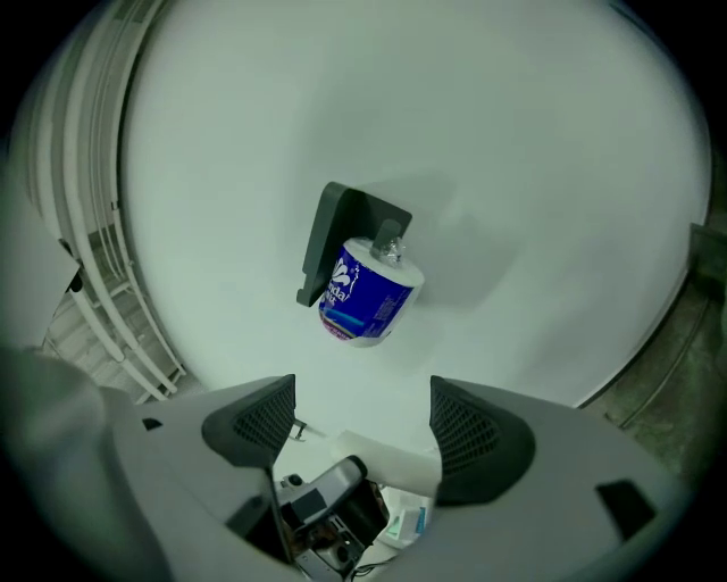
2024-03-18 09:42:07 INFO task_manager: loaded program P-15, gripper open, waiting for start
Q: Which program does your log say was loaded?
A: The log says program P-15 was loaded.
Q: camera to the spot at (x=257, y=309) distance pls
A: 42.0cm
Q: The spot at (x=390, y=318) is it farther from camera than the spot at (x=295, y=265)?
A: No
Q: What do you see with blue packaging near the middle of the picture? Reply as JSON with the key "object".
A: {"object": "wrapped paper roll"}
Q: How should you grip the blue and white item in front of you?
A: Close your fingers gently around its sides so you don't crush it or tear the plastic wrapping.
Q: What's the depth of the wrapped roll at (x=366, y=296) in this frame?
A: 16.6cm
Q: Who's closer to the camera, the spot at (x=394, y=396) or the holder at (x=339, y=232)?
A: The holder at (x=339, y=232)
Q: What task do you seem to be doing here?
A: I seem to be reaching to pick up a wrapped paper roll, perhaps to put it on or take it off the dark grey holder.
